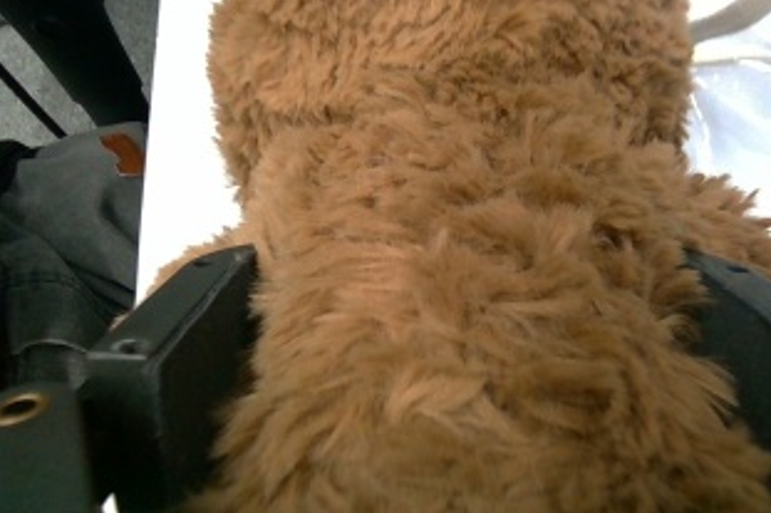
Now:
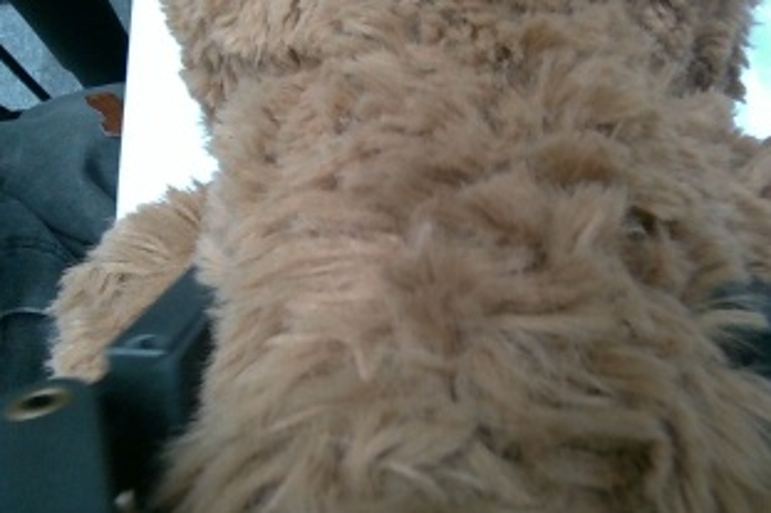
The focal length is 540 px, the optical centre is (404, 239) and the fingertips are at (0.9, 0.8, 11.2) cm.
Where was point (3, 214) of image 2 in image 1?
[26, 250]
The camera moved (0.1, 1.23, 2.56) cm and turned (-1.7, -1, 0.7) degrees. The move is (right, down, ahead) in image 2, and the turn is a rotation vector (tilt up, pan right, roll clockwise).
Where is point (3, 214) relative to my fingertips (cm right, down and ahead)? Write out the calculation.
Same point in image 1: (26, 250)
Lens distortion: small
Without the rotation = (26, 250) rotated by (1.7, 1, -0.7) degrees = (40, 238)
Disparity in x = 40 - 3 = 37 px
Pixels from centre = 40 - 404 = -364 px
Depth = (focal length * move right - pixels from centre * move ahead) / disparity = (540 * 0.1 - (-364) * 2.56) / 37 = (54 - (-931.84)) / 37 = 985.84 / 37 = 26.6 cm
Right of the camera ≈ -20.0 cm
Down from the camera ≈ -1.3 cm
Offset = (right, down, depth) - fingertips = (-20.0, -1.3, 26.6) - (0.9, 0.8, 11.2) = (-20.9, -2.1, 15.4) cm
Between the fingers? no
